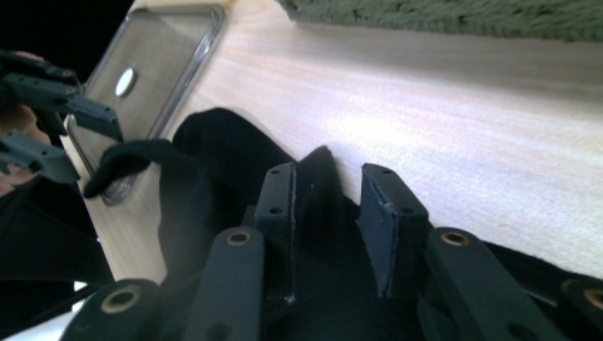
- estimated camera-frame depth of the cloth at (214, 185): 0.185 m.
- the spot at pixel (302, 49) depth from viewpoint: 0.194 m.
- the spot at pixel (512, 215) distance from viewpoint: 0.100 m.
